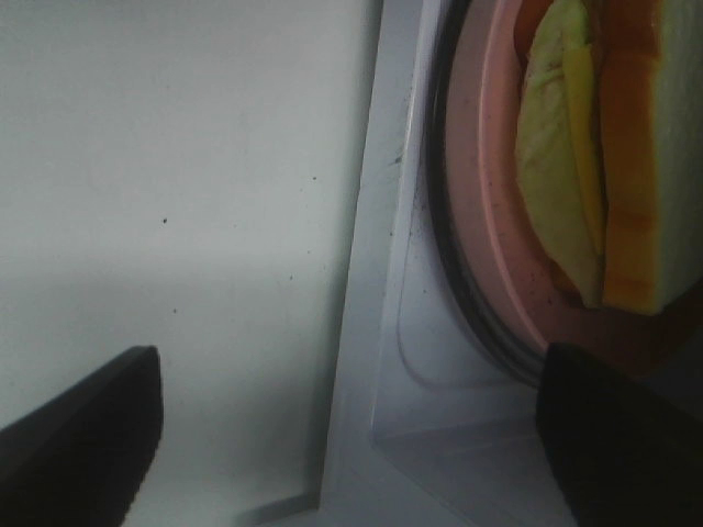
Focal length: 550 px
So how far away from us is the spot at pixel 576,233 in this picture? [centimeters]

23.6

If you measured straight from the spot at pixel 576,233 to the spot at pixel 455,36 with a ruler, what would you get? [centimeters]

9.7

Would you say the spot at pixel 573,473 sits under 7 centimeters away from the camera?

No.

